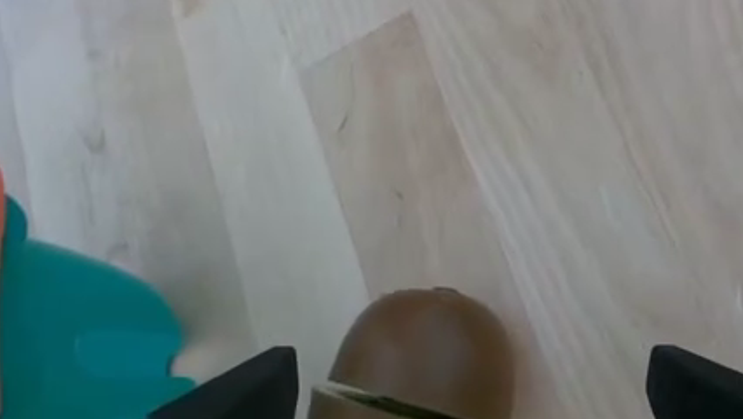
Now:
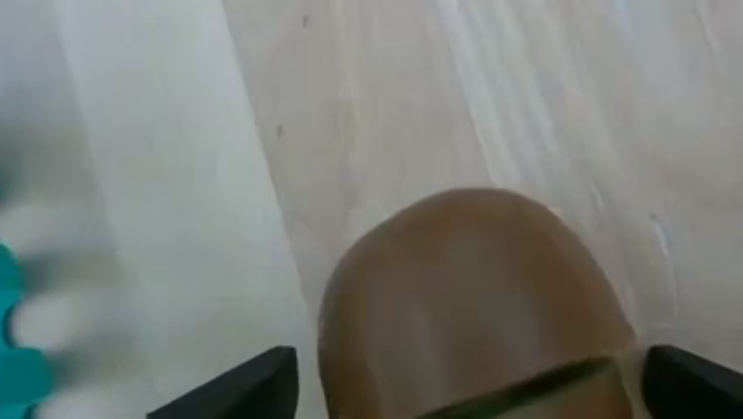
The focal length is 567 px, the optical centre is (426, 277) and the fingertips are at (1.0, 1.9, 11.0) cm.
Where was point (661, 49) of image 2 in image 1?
[639, 239]
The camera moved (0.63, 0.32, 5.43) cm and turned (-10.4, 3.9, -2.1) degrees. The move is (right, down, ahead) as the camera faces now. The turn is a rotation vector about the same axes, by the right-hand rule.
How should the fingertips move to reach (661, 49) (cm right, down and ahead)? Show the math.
Match in image 1: (639, 239)
Lens distortion: small
Corrected for the turn = (639, 239) rotated by (10.4, -3.9, 2.1) degrees = (604, 143)
Parallax in y = 143 − 49 = 94 px
Pixels from centre = 143 − 277 = -134 px
Depth = (focal length × move down − pixels from centre × move ahead) ÷ parallax = (567 × 0.32 − (-134) × 5.43) ÷ 94 = (181.44 − (-727.62)) ÷ 94 = 909.06 ÷ 94 = 9.7 cm
Right of the camera = (x − centre x) × depth ÷ focal length = (661 − 426) × 9.7 ÷ 567 = 4.0 cm
Down from the camera = (y − centre y) × depth ÷ focal length = (49 − 277) × 9.7 ÷ 567 = -3.9 cm
Offset = (right, down, depth) − fingertips = (4.0, -3.9, 9.7) − (1.0, 1.9, 11.0) = (3.0, -5.8, -1.3) cm
Between the fingers? no
